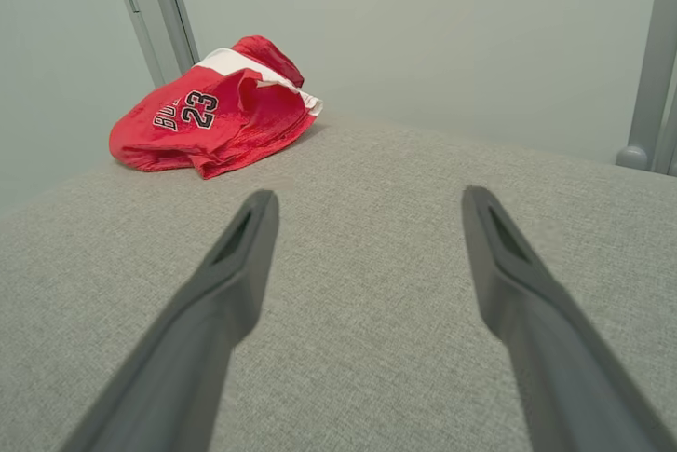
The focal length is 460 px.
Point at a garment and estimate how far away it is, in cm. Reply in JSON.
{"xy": [230, 113], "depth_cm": 48.9}
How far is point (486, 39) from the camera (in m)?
0.709
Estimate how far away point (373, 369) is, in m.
0.230
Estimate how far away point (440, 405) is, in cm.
20.9
